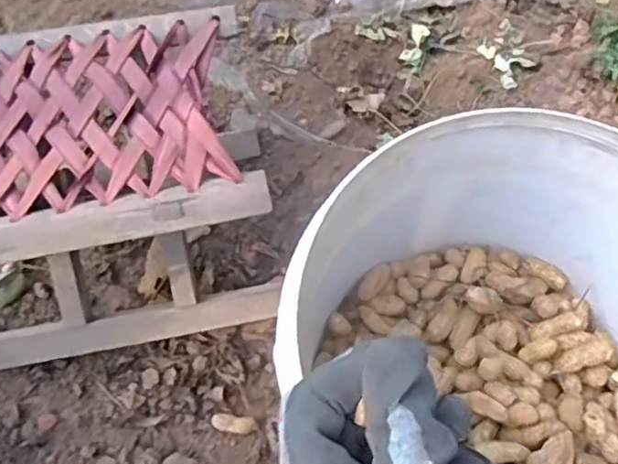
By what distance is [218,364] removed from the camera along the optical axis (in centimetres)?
60.0

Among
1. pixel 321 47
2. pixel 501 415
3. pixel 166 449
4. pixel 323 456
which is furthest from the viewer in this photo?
pixel 321 47

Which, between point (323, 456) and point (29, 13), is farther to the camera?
point (29, 13)

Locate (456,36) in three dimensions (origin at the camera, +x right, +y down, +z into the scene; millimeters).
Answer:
(189, -249, 843)

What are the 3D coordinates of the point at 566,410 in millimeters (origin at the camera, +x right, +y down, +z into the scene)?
(172, 119, 431)

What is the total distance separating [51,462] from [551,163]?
43.4cm

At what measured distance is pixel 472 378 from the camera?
0.45 meters

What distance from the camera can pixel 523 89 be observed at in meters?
0.78

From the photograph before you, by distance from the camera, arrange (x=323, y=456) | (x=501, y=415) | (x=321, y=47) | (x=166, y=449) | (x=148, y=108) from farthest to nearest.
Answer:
(x=321, y=47) > (x=166, y=449) > (x=148, y=108) > (x=501, y=415) > (x=323, y=456)

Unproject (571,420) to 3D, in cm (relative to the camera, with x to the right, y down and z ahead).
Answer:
(17.4, 12.5, 42.7)

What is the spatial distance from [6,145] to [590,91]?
0.63 metres

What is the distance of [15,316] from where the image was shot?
639mm

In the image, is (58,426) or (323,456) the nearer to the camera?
(323,456)

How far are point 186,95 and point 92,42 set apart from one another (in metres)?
0.10

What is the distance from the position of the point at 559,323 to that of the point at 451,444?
283 mm

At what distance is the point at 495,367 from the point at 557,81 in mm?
471

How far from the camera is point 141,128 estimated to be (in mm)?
491

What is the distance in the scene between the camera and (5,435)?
53.9cm

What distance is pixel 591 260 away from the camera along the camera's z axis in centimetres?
46.3

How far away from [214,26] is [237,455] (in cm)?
35.7

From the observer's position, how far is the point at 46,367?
59.8 centimetres

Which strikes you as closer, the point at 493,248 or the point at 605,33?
the point at 493,248

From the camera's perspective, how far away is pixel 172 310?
0.59 m
